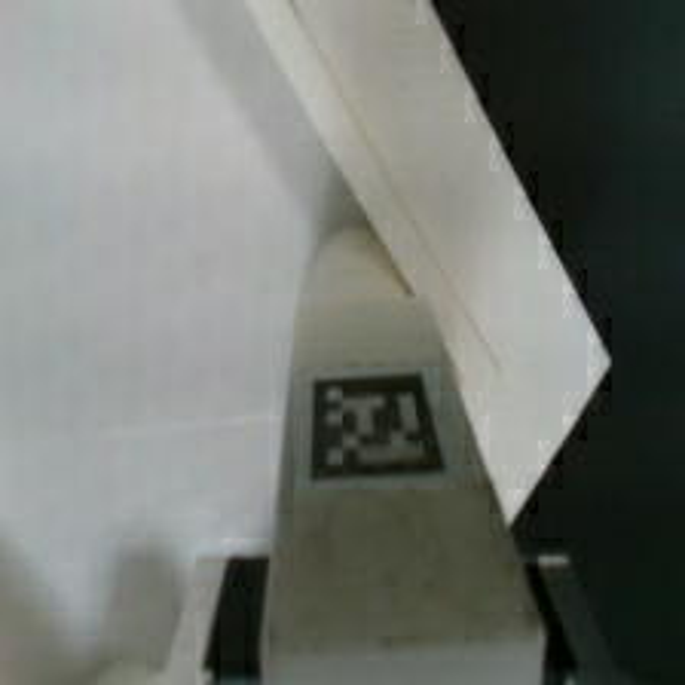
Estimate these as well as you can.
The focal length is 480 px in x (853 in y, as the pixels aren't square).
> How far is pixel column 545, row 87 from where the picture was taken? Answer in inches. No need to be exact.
Around 5in
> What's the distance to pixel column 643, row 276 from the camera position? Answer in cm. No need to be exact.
Around 15cm
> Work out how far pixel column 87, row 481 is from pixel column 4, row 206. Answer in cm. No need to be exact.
Around 5cm
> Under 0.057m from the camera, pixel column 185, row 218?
No
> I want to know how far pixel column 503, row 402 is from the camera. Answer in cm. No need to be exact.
Around 13cm
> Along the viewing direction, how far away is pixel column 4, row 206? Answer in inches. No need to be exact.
Around 5in
